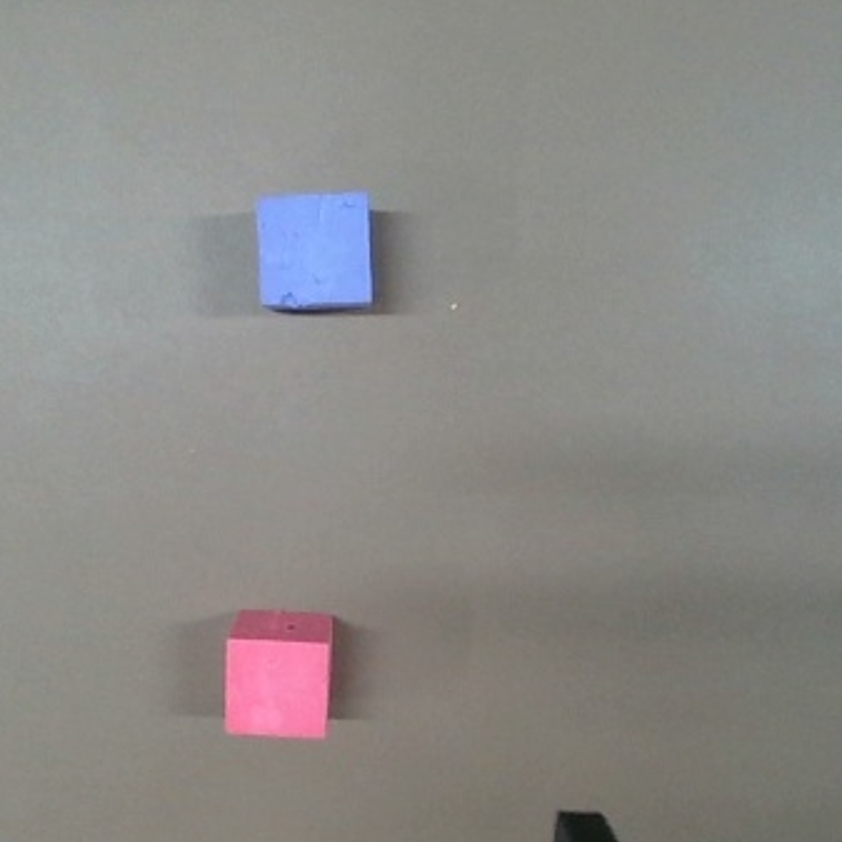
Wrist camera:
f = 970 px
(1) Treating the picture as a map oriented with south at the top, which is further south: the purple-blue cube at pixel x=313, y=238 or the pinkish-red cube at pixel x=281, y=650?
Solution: the purple-blue cube
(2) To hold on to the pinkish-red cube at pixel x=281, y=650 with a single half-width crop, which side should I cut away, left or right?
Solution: right
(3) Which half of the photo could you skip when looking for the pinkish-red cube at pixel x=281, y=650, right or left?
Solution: right
